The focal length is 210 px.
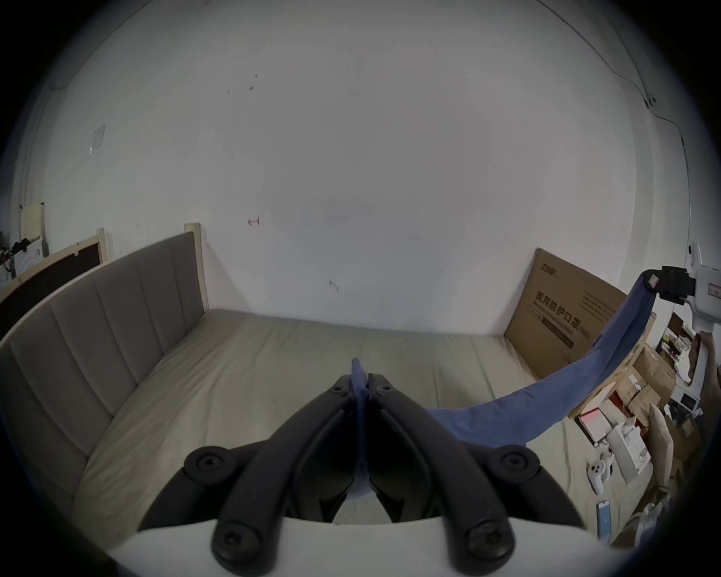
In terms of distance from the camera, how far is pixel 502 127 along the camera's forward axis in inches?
22.39

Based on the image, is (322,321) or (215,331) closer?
(215,331)

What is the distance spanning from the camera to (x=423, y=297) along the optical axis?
86.6 cm

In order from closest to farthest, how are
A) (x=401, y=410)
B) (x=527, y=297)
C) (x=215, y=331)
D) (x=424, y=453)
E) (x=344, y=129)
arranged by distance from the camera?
1. (x=424, y=453)
2. (x=401, y=410)
3. (x=344, y=129)
4. (x=215, y=331)
5. (x=527, y=297)

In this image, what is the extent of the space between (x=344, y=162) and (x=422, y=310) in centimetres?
65.7

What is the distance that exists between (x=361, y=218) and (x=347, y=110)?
15.84 inches

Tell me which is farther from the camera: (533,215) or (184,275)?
(533,215)

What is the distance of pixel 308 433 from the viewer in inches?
2.41

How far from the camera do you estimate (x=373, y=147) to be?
24.69 inches

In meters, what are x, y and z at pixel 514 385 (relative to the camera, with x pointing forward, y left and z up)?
(0.621, -0.583, -0.363)

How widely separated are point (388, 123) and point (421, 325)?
2.697 feet

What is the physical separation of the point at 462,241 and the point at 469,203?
6.19 inches

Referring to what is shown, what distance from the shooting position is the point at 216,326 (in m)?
0.707

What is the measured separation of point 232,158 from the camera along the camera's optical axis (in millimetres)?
602

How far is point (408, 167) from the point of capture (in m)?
0.659

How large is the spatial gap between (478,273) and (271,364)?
2.858 ft

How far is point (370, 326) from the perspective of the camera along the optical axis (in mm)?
903

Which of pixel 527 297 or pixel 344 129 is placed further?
pixel 527 297

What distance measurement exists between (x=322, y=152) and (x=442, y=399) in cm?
88.9

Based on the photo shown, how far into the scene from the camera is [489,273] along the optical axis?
836 millimetres

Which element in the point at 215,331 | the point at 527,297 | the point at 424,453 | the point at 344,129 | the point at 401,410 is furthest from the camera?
the point at 527,297

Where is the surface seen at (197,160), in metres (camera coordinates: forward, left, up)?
(0.581, 0.648, 0.514)

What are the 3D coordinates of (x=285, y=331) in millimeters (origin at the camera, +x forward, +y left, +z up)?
(772, 288, -158)
